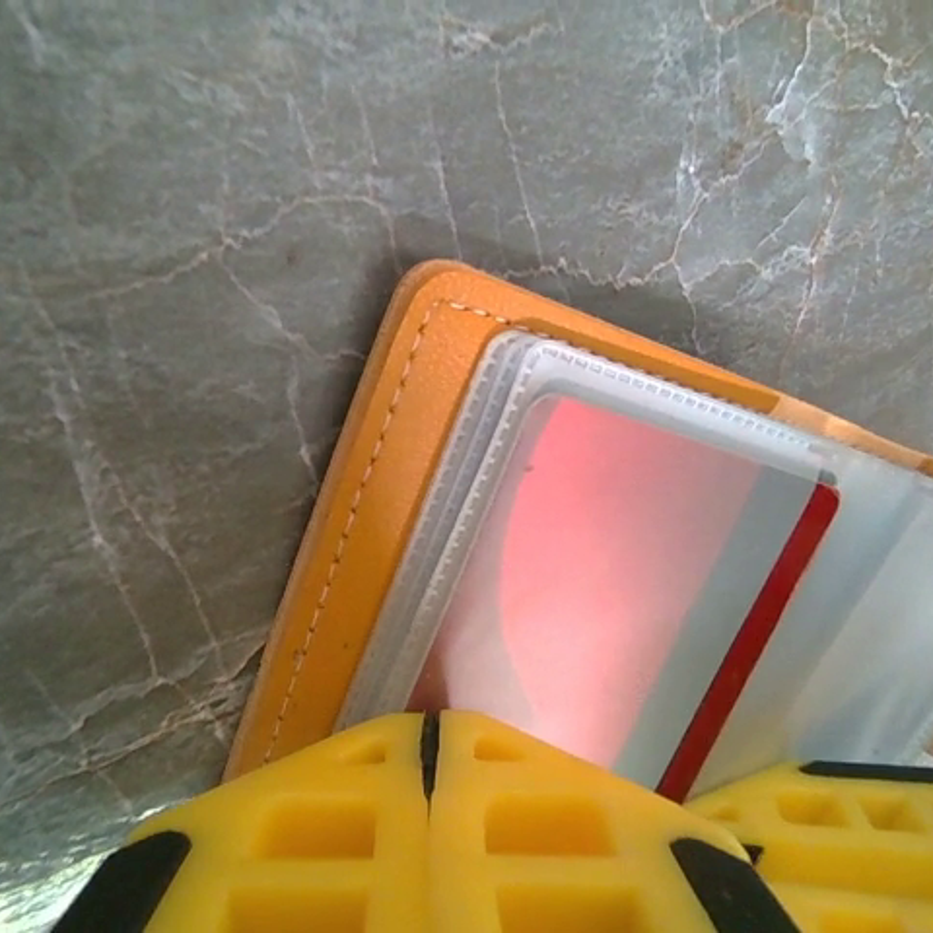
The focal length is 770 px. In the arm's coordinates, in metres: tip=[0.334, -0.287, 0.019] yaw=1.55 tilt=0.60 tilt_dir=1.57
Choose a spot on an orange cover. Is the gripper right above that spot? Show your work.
Orange cover: at (449, 310)
Where the gripper would land: (386, 706)
Gap right in the picture ~ 0.007 m
Gap up in the picture ~ 0.053 m
Picture right, in the arm's axes = (cos(yaw), sin(yaw)) = (cos(1.55), sin(1.55)) = (0.021, 1.000)
Picture up, in the arm's axes = (-sin(yaw), cos(yaw)) = (-1.000, 0.021)
Move = gap right * picture right + gap up * picture up = 0.007 * (0.021, 1.000) + 0.053 * (-1.000, 0.021) = (-0.053, 0.008) m
Target = tip + move = (0.334, -0.287) + (-0.053, 0.008) = (0.281, -0.279) m
Length of the move = sqrt((-0.053)**2 + 0.008**2) = 0.054 m
Lined up (within 0.02 m)? 0.054 >= 0.02, so no
